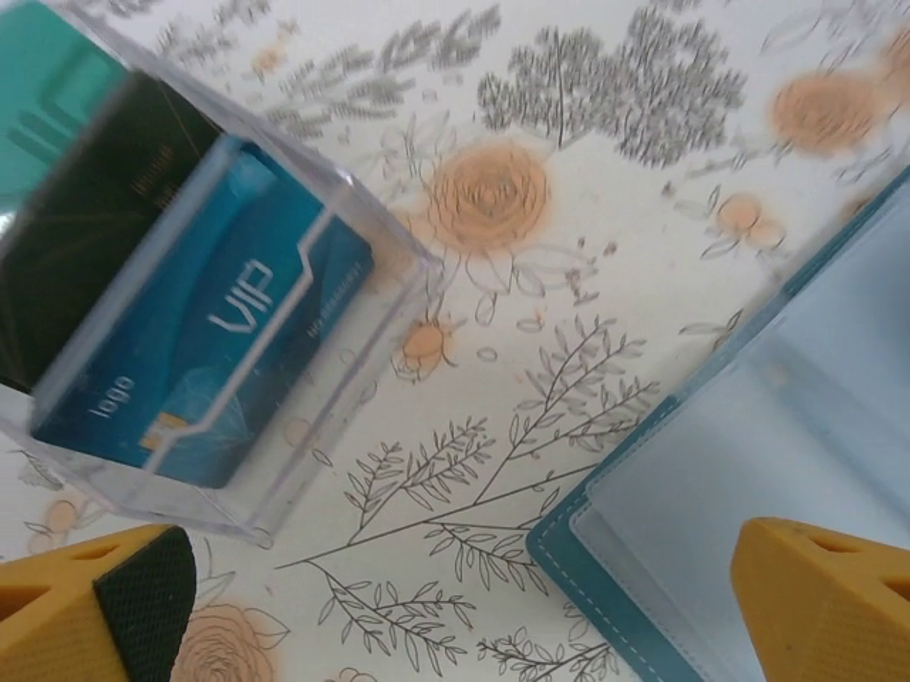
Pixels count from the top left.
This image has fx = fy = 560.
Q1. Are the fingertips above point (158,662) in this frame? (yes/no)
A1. Yes

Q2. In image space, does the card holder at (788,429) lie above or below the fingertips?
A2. Above

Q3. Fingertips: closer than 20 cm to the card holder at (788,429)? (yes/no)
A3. Yes

